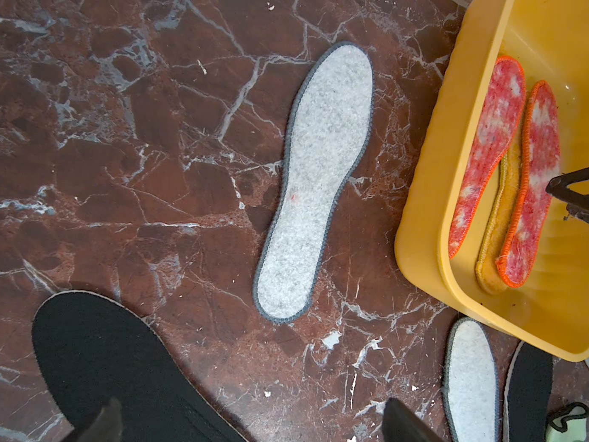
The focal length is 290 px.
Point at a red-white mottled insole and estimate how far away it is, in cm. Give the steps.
Pixel: (502, 108)
Opposite edges: (465, 237), (516, 60)
Apparent size = √((516 − 465)² + (237 − 60)²) = 184 px
True size ≈ 20.6 cm
Depth = focal length × true size ÷ apparent size = 290 × 20.6 ÷ 184 = 32.5 cm
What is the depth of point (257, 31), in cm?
25.6
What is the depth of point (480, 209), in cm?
33.5
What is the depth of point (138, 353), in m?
0.220
